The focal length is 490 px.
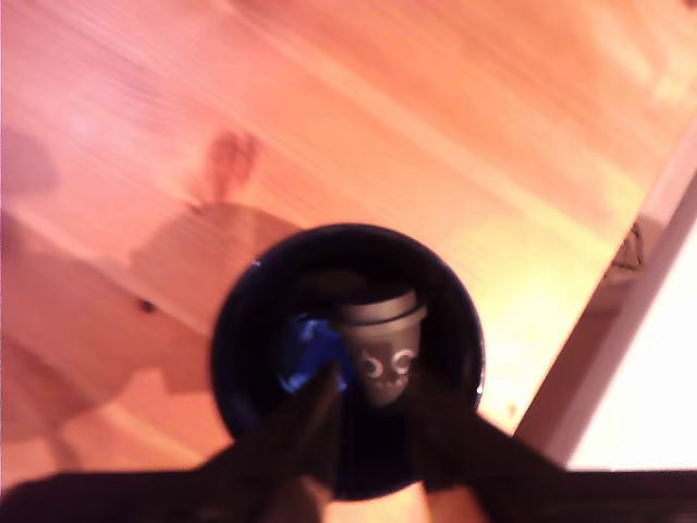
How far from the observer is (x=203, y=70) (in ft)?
0.783

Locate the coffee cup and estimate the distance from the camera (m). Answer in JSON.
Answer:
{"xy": [234, 327], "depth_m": 0.154}

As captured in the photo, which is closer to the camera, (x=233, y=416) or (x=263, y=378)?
(x=233, y=416)

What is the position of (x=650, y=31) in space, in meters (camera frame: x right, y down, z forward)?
(0.160, -0.126, 0.263)

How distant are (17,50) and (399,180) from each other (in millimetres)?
190

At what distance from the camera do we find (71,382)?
0.745 feet

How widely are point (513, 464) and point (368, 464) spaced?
3.39 inches

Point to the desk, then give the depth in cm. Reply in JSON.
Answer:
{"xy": [436, 130], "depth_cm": 24.9}

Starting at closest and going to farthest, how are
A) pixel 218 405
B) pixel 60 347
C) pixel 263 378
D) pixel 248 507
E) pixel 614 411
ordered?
1. pixel 248 507
2. pixel 218 405
3. pixel 263 378
4. pixel 60 347
5. pixel 614 411

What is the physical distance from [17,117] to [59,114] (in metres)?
0.019

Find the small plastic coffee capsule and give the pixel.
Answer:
(379, 342)

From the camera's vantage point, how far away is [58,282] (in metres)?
0.228

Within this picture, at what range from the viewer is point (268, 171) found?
0.240m

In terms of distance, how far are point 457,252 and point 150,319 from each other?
15.2 centimetres

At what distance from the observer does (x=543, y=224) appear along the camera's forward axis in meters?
0.253

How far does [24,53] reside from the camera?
23.0 cm

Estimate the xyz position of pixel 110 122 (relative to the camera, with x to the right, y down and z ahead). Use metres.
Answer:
(-0.114, -0.068, 0.233)

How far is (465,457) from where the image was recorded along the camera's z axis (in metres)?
0.080

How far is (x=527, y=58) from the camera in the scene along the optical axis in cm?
25.5
